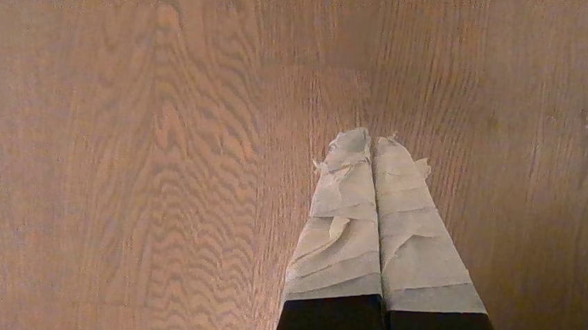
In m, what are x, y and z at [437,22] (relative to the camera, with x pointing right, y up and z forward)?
(0.166, 0.165, 0.512)

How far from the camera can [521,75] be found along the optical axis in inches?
20.09

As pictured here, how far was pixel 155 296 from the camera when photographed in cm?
59.7

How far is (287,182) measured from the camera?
0.56m

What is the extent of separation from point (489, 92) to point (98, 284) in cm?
54.5

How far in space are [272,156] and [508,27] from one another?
12.36 inches

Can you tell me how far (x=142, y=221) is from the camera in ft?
1.91

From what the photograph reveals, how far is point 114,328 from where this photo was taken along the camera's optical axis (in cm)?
61.1

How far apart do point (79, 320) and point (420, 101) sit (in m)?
0.52

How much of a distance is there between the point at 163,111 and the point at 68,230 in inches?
7.95

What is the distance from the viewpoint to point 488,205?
53.4 cm

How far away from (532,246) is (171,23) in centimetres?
51.2

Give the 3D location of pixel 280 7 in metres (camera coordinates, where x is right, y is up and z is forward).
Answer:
(-0.015, 0.184, 0.528)

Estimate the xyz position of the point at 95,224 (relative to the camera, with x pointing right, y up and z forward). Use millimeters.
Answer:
(-250, -76, 591)

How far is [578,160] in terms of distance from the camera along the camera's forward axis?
1.694 feet

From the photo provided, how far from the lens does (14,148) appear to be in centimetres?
58.9

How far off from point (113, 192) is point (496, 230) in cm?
47.7

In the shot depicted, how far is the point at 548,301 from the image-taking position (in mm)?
543
